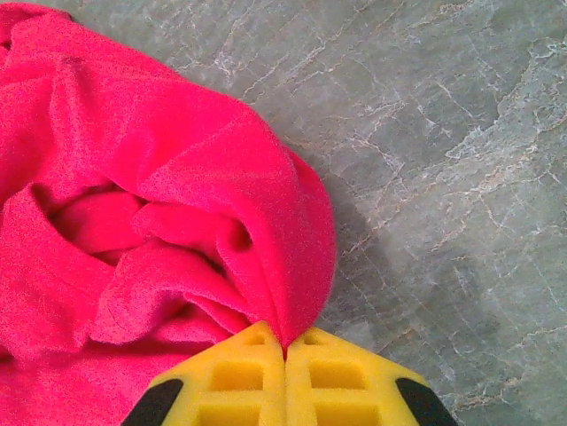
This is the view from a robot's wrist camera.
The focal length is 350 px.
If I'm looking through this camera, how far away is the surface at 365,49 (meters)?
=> 0.198 meters
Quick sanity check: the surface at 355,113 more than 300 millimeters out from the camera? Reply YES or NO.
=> NO
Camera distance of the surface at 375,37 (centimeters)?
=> 19.6 centimeters
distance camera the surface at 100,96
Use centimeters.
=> 21.7 centimeters
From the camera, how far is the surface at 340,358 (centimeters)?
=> 7.1 centimeters
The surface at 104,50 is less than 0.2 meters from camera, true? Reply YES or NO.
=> NO
